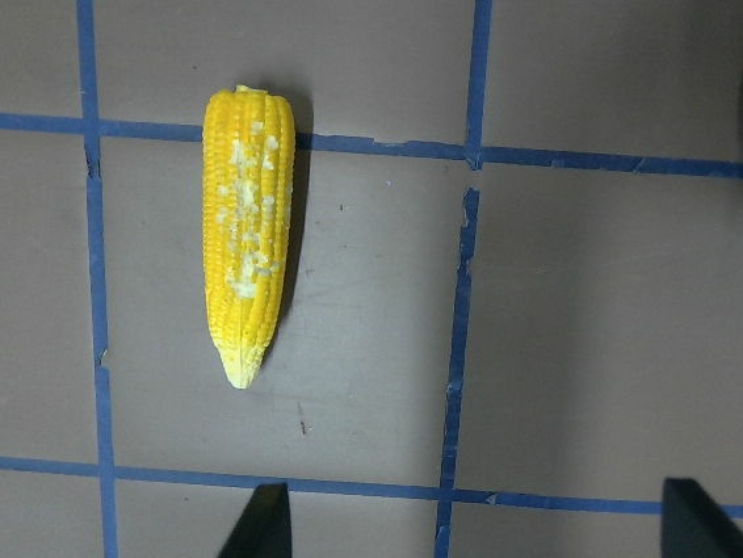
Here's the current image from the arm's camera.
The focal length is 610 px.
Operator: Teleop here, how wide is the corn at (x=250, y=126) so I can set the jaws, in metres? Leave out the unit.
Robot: 0.047
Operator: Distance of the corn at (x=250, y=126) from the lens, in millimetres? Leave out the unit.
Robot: 329
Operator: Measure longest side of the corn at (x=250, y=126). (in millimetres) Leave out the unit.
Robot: 180
